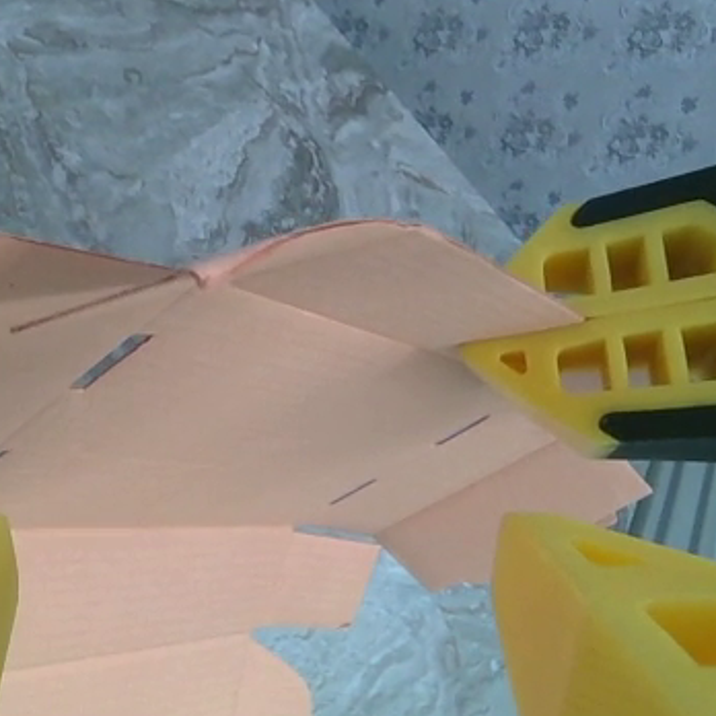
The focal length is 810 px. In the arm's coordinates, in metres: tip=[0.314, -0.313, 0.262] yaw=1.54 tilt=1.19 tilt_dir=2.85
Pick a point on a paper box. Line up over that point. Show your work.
Paper box: pixel (192, 418)
Going straight down, the gripper lands: left of the picture
Gap right in the picture ≈ 0.023 m
Gap up in the picture ≈ 0.052 m
Picture right, in the arm's axes = (cos(yaw), sin(yaw)) = (cos(1.54), sin(1.54)) = (0.031, 1.000)
Picture up, in the arm's axes = (-sin(yaw), cos(yaw)) = (-1.000, 0.031)
Move = gap right * picture right + gap up * picture up = 0.023 * (0.031, 1.000) + 0.052 * (-1.000, 0.031) = (-0.051, 0.025) m
New position = tip + move = (0.314, -0.313) + (-0.051, 0.025) = (0.263, -0.288) m
Distance to move = sqrt((-0.051)^2 + 0.025^2) = 0.057 m
Lined up before the move (within 0.02 m)? 0.057 >= 0.02, so no
